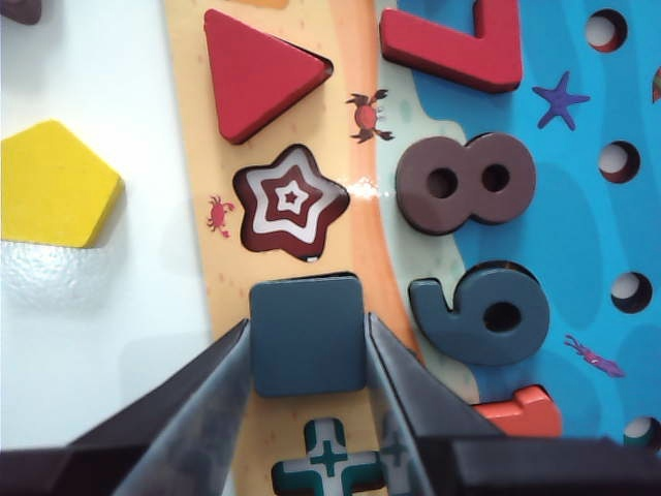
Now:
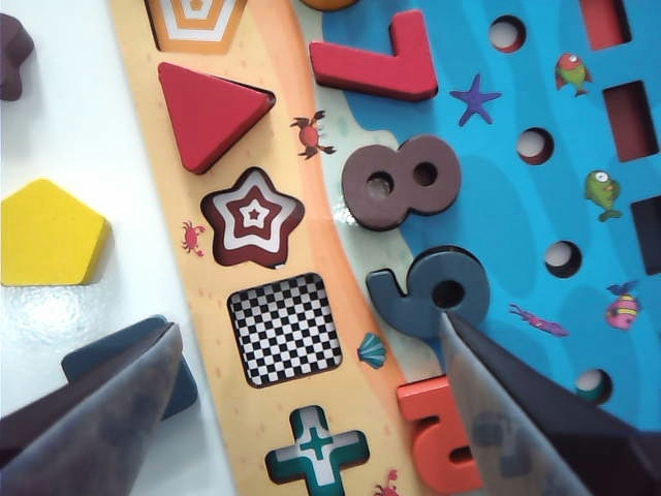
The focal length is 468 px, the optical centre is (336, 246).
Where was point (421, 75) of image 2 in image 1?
[505, 64]
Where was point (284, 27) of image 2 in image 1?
out of view
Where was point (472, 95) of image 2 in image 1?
[557, 95]
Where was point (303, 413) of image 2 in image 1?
[318, 425]
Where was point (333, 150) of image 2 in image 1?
[390, 136]
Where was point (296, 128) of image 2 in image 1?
[353, 106]
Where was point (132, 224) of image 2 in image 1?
[152, 191]
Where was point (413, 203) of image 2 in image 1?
[477, 209]
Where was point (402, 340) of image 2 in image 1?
[440, 360]
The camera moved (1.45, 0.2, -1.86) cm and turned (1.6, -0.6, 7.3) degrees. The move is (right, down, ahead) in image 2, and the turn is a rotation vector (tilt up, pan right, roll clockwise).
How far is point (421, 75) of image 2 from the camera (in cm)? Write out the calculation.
In image 1: (505, 64)
Lens distortion: small
Without the rotation = (505, 64) rotated by (-1.6, 0.6, -7.3) degrees = (485, 58)
Parallax in x = 485 − 421 = 64 px
Pixels from centre = 485 − 336 = 149 px
Depth = (focal length × move right − pixels from centre × move ahead) / parallax = (468 × 1.45 − 149 × (-1.86)) / 64 = (678.6 − (-277.14)) / 64 = 955.74 / 64 = 14.9 cm
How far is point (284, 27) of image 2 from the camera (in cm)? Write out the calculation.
In image 1: out of view, so can't triangulate
Depth ≈ 15.4 cm
